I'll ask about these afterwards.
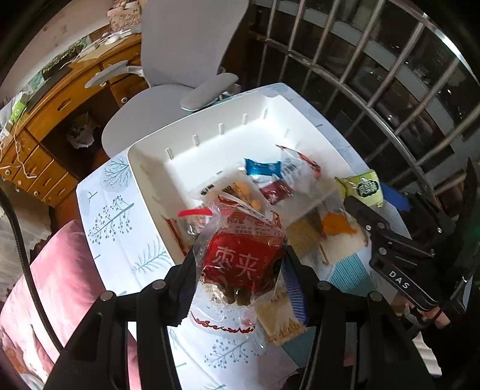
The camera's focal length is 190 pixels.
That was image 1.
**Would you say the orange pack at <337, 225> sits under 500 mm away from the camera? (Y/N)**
Y

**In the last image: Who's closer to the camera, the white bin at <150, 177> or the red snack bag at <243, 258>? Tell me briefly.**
That's the red snack bag.

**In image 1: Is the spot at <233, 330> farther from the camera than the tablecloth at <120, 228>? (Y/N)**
N

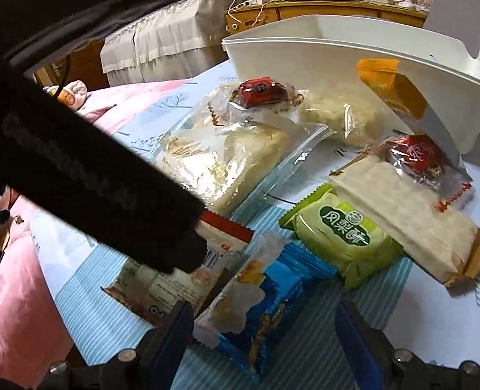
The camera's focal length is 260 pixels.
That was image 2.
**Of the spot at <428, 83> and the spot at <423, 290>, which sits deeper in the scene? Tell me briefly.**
The spot at <428, 83> lies farther out.

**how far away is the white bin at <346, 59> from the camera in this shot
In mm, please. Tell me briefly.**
That's 203 mm.

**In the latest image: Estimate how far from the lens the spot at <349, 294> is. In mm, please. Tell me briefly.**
The camera is 132 mm from the spot at <349, 294>.

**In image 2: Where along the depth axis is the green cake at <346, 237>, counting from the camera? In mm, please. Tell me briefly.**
Close to 139 mm.

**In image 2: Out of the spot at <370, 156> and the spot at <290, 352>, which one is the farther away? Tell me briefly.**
That would be the spot at <370, 156>.

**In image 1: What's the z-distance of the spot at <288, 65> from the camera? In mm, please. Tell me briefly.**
The camera is 548 mm from the spot at <288, 65>.

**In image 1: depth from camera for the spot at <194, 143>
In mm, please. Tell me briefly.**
I'd say 361 mm.

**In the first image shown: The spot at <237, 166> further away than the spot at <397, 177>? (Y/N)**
N

